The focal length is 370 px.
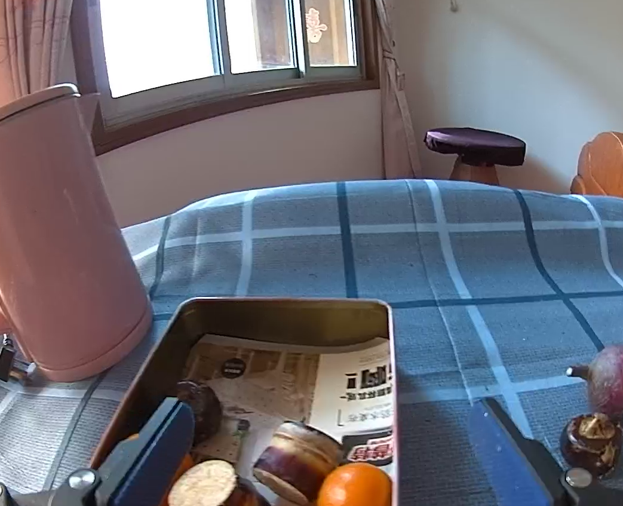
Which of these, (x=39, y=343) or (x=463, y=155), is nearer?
(x=39, y=343)

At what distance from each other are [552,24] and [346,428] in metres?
2.613

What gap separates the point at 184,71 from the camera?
1207mm

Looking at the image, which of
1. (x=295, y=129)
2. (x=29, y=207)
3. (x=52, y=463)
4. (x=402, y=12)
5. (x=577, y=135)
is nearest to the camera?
(x=52, y=463)

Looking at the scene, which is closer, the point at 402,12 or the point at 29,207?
the point at 29,207

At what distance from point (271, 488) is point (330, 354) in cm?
11.5

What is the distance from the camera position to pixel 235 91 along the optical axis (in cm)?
137.4

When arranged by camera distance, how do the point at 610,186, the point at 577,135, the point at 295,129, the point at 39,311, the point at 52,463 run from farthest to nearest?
the point at 577,135, the point at 295,129, the point at 610,186, the point at 39,311, the point at 52,463

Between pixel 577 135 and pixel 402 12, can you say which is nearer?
pixel 577 135

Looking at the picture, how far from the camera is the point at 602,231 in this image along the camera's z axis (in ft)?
1.115

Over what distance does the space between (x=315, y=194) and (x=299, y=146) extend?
1.350 meters

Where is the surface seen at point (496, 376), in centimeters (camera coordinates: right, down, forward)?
(13.1, 8.4, 22.3)

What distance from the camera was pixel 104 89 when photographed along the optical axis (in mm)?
911

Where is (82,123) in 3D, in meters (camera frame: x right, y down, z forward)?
(-0.185, -0.111, 0.241)

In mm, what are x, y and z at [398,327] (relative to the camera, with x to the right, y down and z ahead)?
(70, 59, 283)

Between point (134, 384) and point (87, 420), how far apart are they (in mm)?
81

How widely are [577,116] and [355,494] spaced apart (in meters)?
2.587

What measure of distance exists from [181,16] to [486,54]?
189.4 cm

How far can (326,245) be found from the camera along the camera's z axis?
0.378m

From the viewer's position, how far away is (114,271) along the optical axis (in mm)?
279

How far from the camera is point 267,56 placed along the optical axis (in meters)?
1.551

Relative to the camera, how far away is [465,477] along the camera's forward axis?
0.161m

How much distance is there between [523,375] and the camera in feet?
0.719
